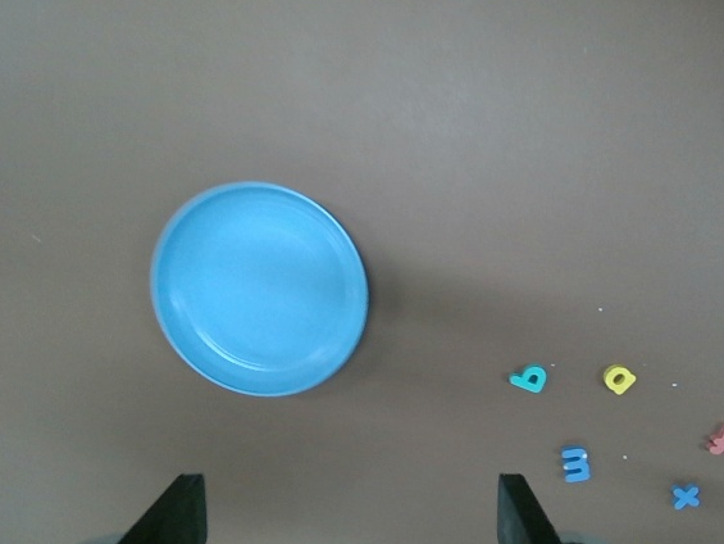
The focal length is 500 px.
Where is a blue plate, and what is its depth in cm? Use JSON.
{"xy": [259, 290], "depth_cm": 46.4}
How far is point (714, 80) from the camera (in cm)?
41.6
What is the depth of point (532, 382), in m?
0.477
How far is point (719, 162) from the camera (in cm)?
43.0
